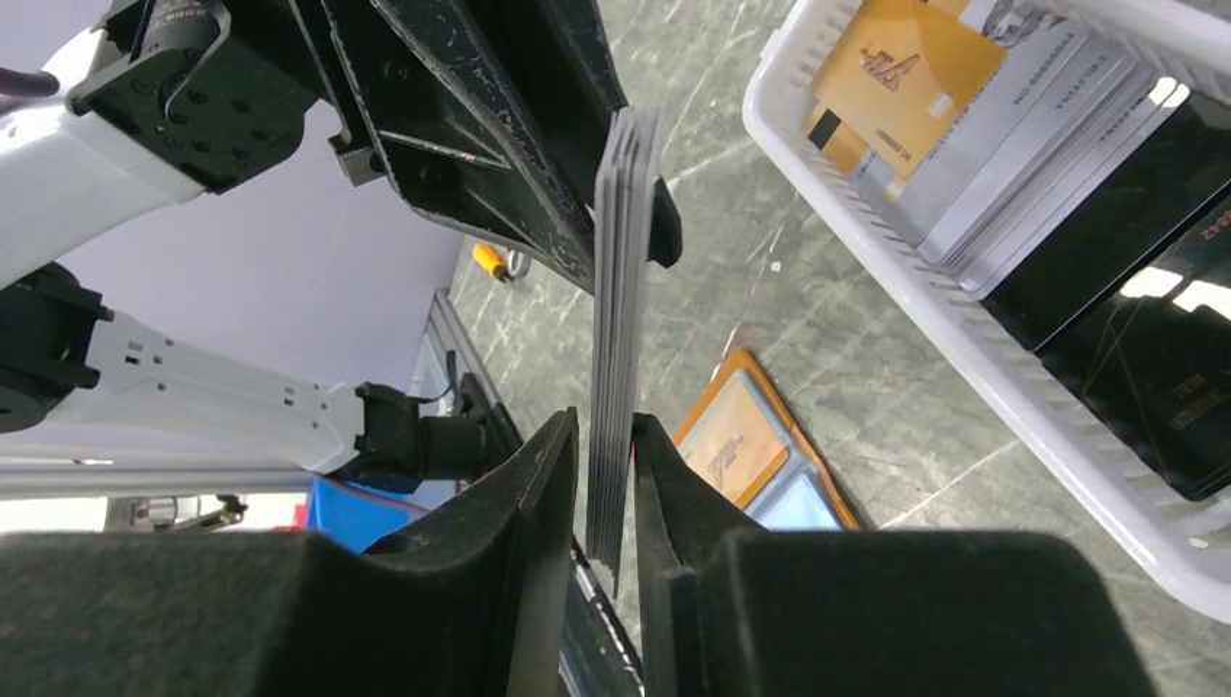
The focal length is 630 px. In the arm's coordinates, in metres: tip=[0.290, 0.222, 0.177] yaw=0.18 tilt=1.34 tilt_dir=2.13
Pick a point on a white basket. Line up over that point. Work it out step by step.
White basket: at (1169, 530)
Spot straight below the gripper: (980, 457)
Error right in the picture ≈ 0.063 m
Error up in the picture ≈ -0.025 m
Picture right, in the arm's axes = (cos(yaw), sin(yaw)) = (cos(0.18), sin(0.18)) = (0.984, 0.179)
Picture up, in the arm's axes = (-sin(yaw), cos(yaw)) = (-0.179, 0.984)
Move = error right × picture right + error up × picture up = 0.063 × (0.984, 0.179) + (-0.025) × (-0.179, 0.984) = (0.066, -0.013) m
Target = tip + move = (0.290, 0.222) + (0.066, -0.013) = (0.356, 0.209) m
Length of the move = √(0.066² + (-0.013)²) = 0.067 m
Already lined up (within 0.02 m)? 0.067 ≥ 0.02, so no
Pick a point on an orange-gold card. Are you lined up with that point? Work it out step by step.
Orange-gold card: at (908, 68)
Spot straight below the gripper: (980, 457)
Error right in the picture ≈ 0.005 m (measured parallel to the ground, though from here the point appears left of the landing spot)
Error up in the picture ≈ 0.158 m
Picture right, in the arm's axes = (cos(yaw), sin(yaw)) = (cos(0.18), sin(0.18)) = (0.984, 0.179)
Picture up, in the arm's axes = (-sin(yaw), cos(yaw)) = (-0.179, 0.984)
Move = error right × picture right + error up × picture up = 0.005 × (0.984, 0.179) + 0.158 × (-0.179, 0.984) = (-0.023, 0.156) m
Target = tip + move = (0.290, 0.222) + (-0.023, 0.156) = (0.267, 0.378) m
Length of the move = √((-0.023)² + 0.156²) = 0.158 m
Lined up (within 0.02 m)? 0.158 ≥ 0.02, so no
